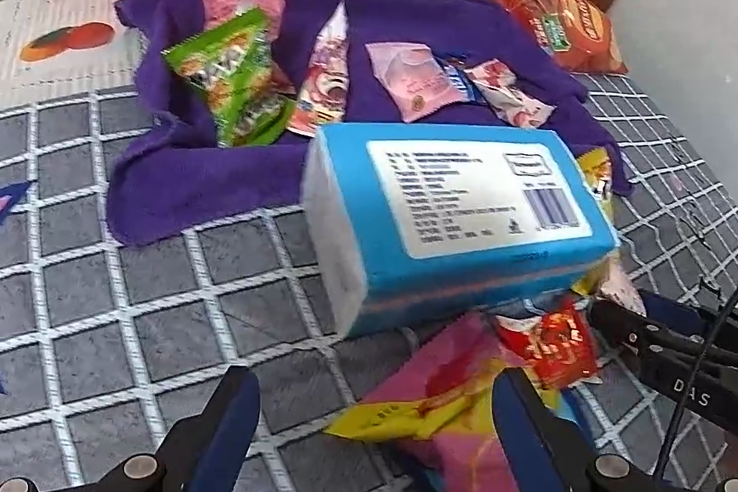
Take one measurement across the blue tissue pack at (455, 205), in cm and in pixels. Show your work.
Physical size ≈ 9.6 cm
Edge pixels: (438, 124), (478, 306)
Size in pixels = √((478 − 438)² + (306 − 124)²) = 186 px
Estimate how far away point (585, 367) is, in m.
0.23
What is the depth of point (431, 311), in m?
0.22
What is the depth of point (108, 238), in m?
0.21
